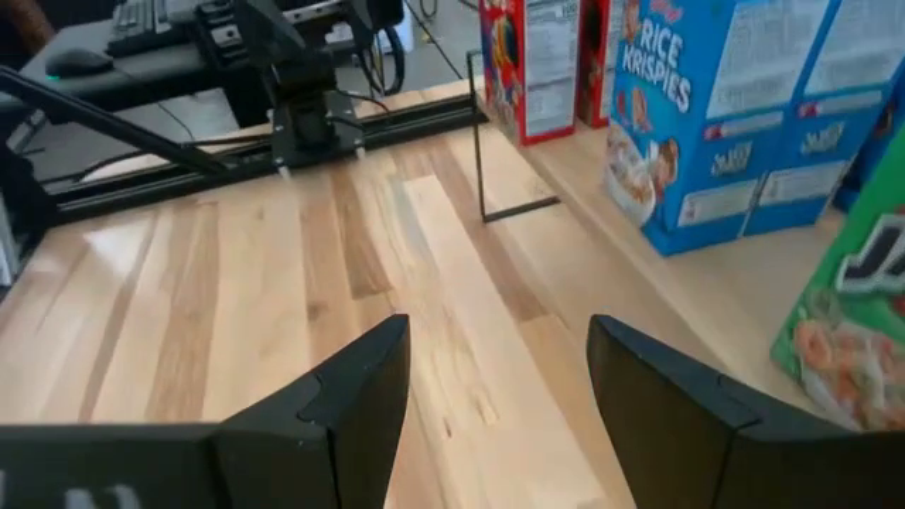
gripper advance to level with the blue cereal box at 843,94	3.9 inches
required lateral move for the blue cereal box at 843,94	right
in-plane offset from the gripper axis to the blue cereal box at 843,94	5.7 inches to the right, then 2.1 inches up
